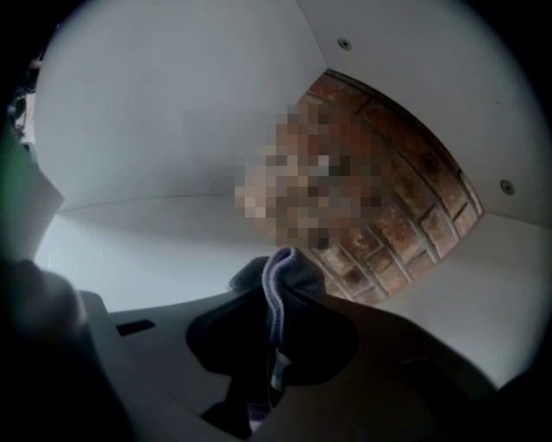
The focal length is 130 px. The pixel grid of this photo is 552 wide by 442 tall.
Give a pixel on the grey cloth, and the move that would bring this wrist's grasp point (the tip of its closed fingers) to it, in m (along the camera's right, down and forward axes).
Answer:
[281,279], offset (0.010, -0.004, -0.003)

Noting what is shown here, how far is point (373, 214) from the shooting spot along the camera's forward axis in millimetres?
184

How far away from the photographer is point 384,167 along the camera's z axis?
16.2cm

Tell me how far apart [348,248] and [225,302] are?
213mm

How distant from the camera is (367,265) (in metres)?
0.199

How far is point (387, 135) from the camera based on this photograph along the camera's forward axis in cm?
14.6

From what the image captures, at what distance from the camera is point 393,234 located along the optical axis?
0.171 meters

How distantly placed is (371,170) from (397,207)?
0.237 feet

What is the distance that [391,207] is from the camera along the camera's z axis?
167 millimetres

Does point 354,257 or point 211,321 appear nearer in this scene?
point 211,321

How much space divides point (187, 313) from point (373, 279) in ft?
0.894

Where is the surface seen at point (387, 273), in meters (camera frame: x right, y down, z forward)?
(0.196, 0.093, 0.182)

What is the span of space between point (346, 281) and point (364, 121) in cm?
29.0

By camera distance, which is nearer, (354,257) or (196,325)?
(196,325)

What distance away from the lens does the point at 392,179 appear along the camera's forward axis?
15.8cm

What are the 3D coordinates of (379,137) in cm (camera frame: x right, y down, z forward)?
(16.1, -13.2, 15.4)

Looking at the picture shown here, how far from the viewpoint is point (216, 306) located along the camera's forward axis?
65 mm

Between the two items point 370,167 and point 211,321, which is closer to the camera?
point 211,321
